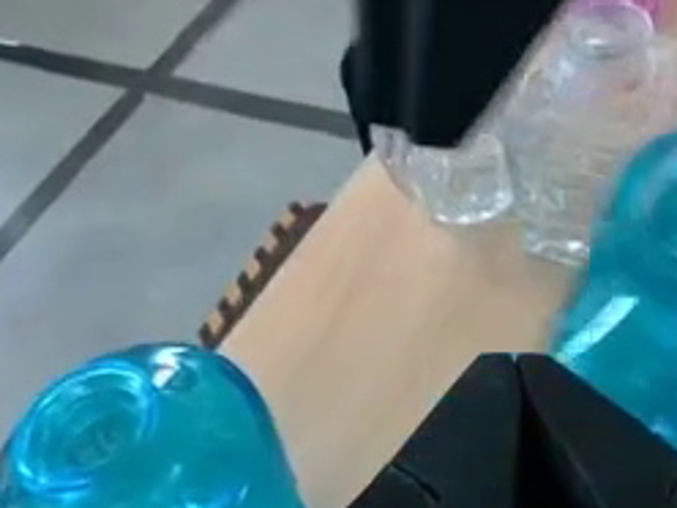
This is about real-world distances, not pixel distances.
If I drew a straight line from the spot at pixel (607, 143) to the spot at pixel (307, 173), how long would it be? Round it.
159 centimeters.
Need depth of the spot at pixel (307, 173) from the camera. Round it.
184 centimeters.
Determine whether the spot at pixel (154, 58) is positioned at a distance of less than 140 centimeters from the camera. (Y/N)
N.
From where this photo was taken, how far away is the spot at pixel (429, 6)? Round it.
14 centimeters.
Camera distance of the spot at pixel (468, 405)? Round it.
9 centimeters.
Along the viewing direction, how far away is the spot at pixel (88, 198)? Round it.
197 centimeters.
How far does the camera sit from the spot at pixel (577, 77)? Round it.
26 centimeters.
Find the distance between the spot at pixel (88, 198) and the spot at pixel (468, 405). Round it.
196 centimeters.
